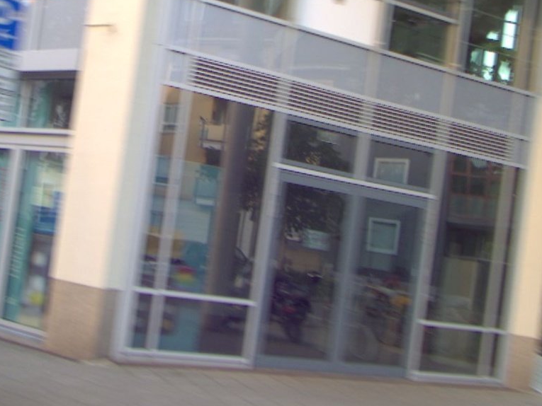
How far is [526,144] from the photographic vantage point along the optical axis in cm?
1059

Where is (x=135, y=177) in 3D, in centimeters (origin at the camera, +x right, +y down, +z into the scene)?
(-148, -28, 750)

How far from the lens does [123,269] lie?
7.47 meters

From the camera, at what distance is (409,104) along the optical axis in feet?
31.1

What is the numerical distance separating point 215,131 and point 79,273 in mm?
4691

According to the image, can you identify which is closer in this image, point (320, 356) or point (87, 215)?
point (87, 215)

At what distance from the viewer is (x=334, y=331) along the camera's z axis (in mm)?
10496

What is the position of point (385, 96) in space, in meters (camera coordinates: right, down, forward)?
(1.39, -1.29, 9.29)

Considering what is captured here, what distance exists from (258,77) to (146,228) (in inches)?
86.4

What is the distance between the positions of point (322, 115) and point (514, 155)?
3.19 meters

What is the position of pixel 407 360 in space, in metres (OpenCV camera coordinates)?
(1.71, 1.98, 9.53)

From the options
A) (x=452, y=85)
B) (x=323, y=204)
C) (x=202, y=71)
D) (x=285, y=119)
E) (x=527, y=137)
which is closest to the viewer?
(x=202, y=71)

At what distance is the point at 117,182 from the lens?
7.28m

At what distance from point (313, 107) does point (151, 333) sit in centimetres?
328

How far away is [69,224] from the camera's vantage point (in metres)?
7.46

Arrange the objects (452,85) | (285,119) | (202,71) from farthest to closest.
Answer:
(452,85) → (285,119) → (202,71)

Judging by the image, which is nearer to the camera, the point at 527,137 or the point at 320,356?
the point at 320,356

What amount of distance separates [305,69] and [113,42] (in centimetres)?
242

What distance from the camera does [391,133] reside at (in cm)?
931

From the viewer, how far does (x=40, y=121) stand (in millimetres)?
8306

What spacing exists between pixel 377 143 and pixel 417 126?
3.69 ft

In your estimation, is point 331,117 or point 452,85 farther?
point 452,85

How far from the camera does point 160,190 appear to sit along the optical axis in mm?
7879
